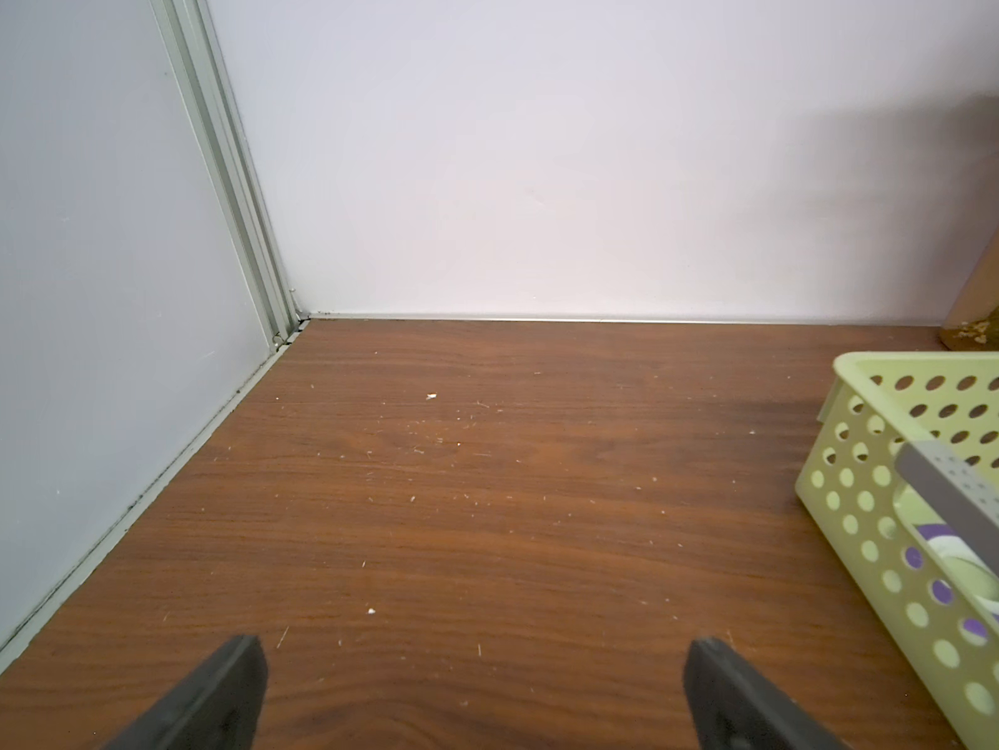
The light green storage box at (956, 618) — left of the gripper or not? no
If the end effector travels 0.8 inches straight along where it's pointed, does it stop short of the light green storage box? yes
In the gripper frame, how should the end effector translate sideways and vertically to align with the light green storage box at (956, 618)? 6.8 inches right, then 1.8 inches down
